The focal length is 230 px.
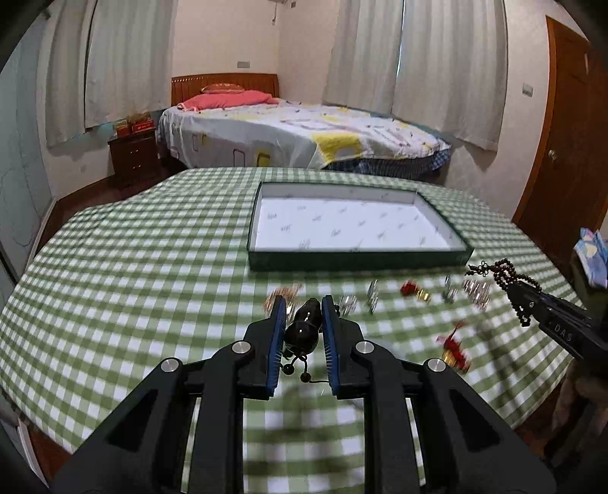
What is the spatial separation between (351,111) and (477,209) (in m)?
1.694

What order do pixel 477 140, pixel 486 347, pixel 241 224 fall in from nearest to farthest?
pixel 486 347 → pixel 241 224 → pixel 477 140

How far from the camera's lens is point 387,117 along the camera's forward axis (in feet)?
5.672

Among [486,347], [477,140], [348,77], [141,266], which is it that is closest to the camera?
[486,347]

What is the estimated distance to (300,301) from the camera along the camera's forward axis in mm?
249

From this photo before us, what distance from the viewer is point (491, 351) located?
189 mm

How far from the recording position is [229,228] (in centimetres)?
35.2

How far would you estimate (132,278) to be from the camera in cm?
24.6

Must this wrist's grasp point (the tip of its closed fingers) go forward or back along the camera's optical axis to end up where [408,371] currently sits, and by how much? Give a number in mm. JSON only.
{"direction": "back", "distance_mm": 67}

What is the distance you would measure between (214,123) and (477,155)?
1.805 metres

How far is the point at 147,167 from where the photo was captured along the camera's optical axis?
5.567ft

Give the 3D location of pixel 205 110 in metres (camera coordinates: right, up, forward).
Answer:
(-0.813, 1.116, 1.588)

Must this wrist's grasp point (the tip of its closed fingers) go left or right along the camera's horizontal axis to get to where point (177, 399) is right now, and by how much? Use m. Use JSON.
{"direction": "left", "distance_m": 0.036}

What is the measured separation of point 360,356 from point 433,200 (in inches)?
22.52

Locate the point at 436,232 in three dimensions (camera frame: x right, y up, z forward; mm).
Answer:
(247, 24, 387)

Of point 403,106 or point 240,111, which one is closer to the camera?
point 240,111

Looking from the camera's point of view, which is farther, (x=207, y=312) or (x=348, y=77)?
(x=348, y=77)

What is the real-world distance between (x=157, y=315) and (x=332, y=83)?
2.426 meters

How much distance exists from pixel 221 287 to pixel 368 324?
168 mm

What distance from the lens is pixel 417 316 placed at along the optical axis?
0.237 metres

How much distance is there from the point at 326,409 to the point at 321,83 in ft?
8.914

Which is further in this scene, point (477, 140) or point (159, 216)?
point (477, 140)

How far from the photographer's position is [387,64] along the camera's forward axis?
1.429 meters

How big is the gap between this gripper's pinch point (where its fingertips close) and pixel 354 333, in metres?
0.050

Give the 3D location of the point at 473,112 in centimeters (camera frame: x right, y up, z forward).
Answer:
(123.2, 96.1, 115.1)

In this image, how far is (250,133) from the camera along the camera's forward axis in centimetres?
82.4

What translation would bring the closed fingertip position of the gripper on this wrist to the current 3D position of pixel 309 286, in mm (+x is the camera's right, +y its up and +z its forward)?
(8, -13, 138)
